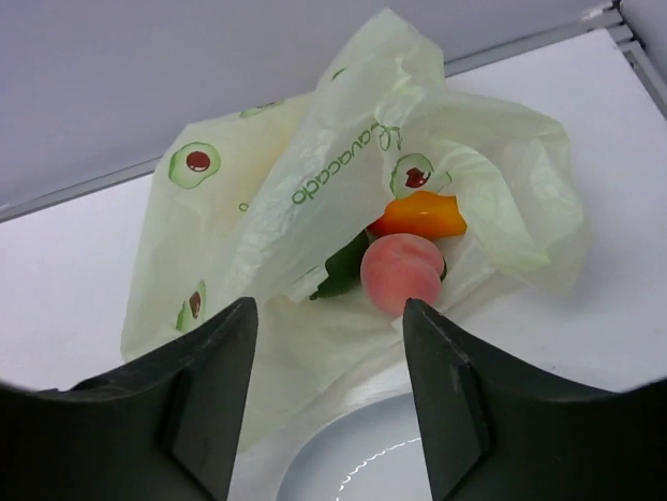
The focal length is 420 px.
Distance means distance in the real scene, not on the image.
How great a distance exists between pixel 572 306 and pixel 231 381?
33.7 centimetres

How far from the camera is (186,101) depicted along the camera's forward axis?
549 mm

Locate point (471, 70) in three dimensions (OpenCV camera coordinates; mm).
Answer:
(159, -208, 483)

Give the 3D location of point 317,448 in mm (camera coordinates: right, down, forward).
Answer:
(-13, 166, 352)

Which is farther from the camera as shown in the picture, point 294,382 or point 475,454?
point 294,382

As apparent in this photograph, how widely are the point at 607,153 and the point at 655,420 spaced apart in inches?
17.45

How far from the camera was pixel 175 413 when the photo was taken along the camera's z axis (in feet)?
0.227

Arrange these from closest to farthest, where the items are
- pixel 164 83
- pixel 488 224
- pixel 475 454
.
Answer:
pixel 475 454 → pixel 488 224 → pixel 164 83

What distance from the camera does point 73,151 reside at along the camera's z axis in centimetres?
60.5

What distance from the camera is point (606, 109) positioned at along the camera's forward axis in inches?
16.30

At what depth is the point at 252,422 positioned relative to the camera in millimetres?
388

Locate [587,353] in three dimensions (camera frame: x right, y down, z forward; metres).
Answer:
(0.203, 0.082, 0.336)

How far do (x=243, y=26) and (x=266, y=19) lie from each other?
0.026 meters

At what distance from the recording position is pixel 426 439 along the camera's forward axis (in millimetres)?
103

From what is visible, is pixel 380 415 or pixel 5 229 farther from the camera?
pixel 5 229

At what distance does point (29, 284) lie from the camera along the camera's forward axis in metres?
0.546

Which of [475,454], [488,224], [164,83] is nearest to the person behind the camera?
[475,454]

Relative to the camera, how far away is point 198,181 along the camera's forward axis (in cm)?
35.8

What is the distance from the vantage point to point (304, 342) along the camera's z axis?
1.333 ft

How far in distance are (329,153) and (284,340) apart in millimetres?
208

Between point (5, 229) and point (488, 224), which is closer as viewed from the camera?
point (488, 224)

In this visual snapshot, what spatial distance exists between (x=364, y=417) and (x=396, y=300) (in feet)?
0.330

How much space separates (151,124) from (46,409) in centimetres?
61.3
